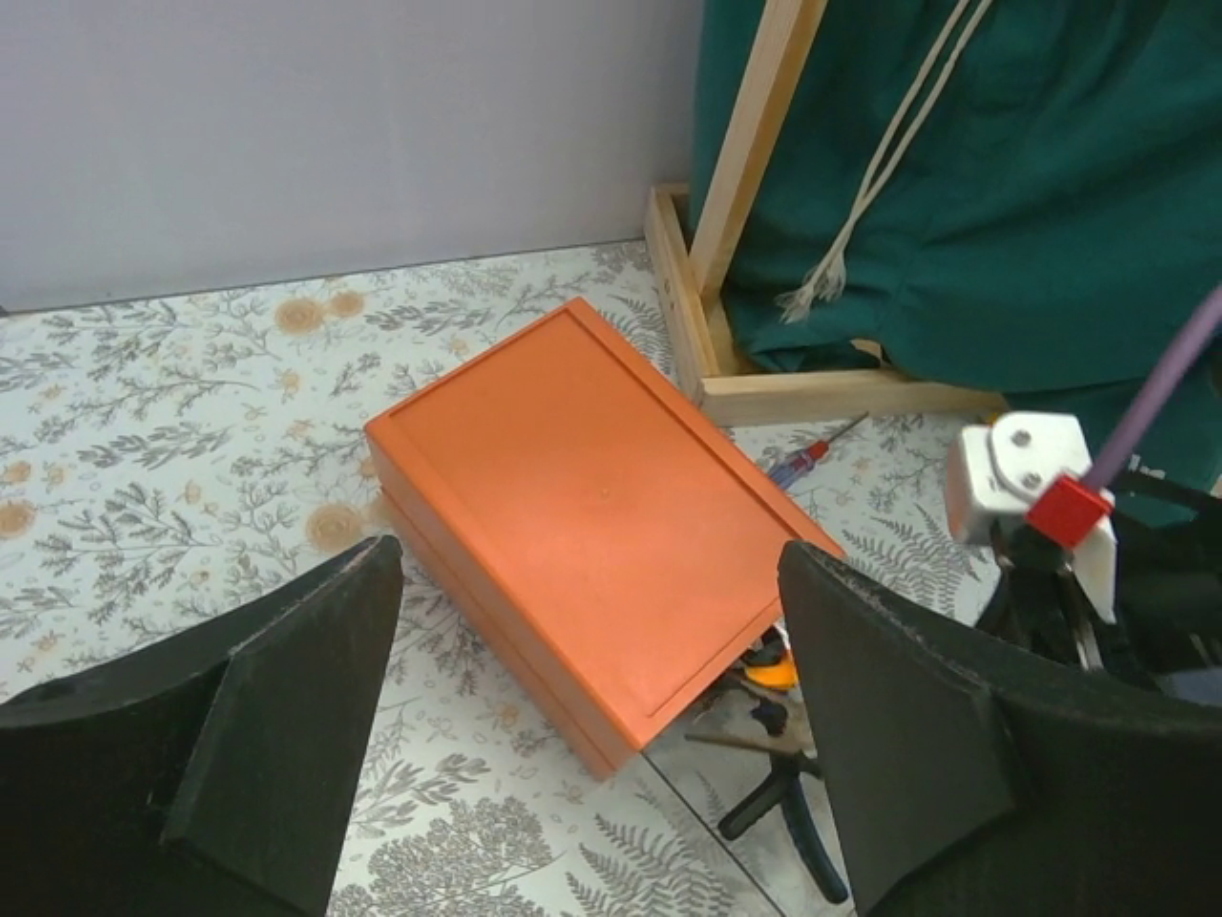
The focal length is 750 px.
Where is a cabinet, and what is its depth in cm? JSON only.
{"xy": [583, 516], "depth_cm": 41.4}
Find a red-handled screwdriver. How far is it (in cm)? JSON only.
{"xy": [802, 455], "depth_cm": 60.7}
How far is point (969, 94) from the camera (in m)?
0.458
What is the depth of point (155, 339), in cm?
60.7
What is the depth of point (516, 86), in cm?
57.1
